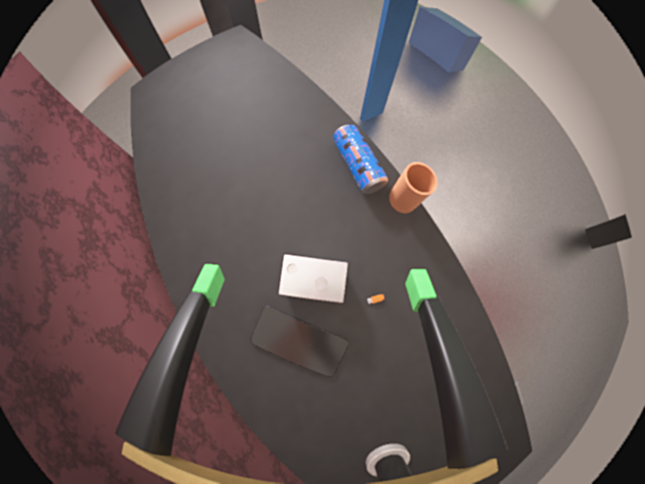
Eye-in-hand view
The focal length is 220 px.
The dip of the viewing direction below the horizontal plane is 78 deg.
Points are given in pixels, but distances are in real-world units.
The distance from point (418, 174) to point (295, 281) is 0.272 metres.
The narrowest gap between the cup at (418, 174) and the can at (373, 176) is 0.015 metres.
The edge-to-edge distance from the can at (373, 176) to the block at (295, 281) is 0.135 metres.
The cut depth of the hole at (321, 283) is 0.004 metres.
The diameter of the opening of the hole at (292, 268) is 0.016 metres.
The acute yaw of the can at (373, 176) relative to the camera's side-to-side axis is 67 deg.
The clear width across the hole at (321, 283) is 0.018 metres.
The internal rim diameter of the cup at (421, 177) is 0.052 metres.
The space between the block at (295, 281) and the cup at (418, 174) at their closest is 0.146 metres.
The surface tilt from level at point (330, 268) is 0 deg.
